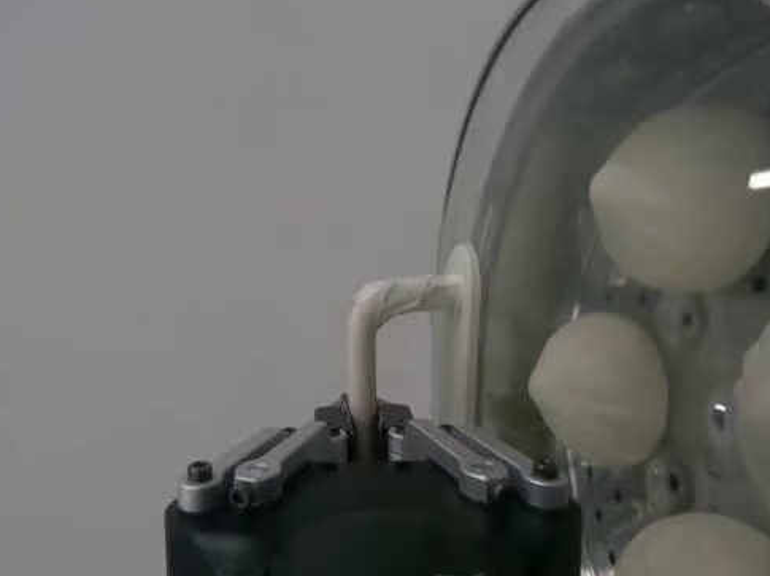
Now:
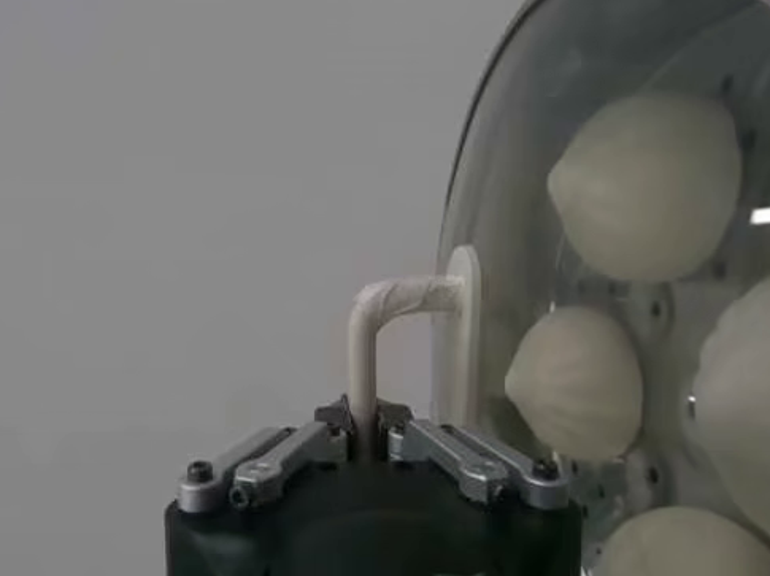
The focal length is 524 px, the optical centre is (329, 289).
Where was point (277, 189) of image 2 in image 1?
[301, 179]
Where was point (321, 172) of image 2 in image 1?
[346, 164]
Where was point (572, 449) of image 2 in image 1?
[592, 454]
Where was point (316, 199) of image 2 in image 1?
[340, 190]
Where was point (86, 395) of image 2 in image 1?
[102, 373]
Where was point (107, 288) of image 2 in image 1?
[128, 267]
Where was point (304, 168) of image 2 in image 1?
[329, 159]
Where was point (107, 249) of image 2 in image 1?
[129, 229]
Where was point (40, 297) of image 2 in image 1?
[61, 273]
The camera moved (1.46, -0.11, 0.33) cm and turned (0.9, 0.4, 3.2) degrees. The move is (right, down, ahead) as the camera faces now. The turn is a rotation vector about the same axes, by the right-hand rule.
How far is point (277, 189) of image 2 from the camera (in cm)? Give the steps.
In image 1: (301, 179)
Lens distortion: small
Without the rotation = (301, 179) rotated by (-0.9, -0.4, -3.2) degrees = (292, 189)
Shift in x = 292 - 277 = 15 px
Pixels from centre = 292 - 329 = -37 px
Depth = (focal length * move right - pixels from centre * move ahead) / shift = (524 * 1.46 - (-37) * 0.33) / 15 = (765.04 - (-12.21)) / 15 = 777.25 / 15 = 51.8 cm
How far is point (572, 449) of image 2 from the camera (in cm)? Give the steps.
In image 1: (592, 454)
Lens distortion: small
Without the rotation = (592, 454) rotated by (-0.9, -0.4, -3.2) degrees = (598, 448)
Shift in x = 598 - 572 = 26 px
Pixels from centre = 598 - 329 = 269 px
Depth = (focal length * move right - pixels from centre * move ahead) / shift = (524 * 1.46 - 269 * 0.33) / 26 = (765.04 - 88.77) / 26 = 676.27 / 26 = 26.0 cm
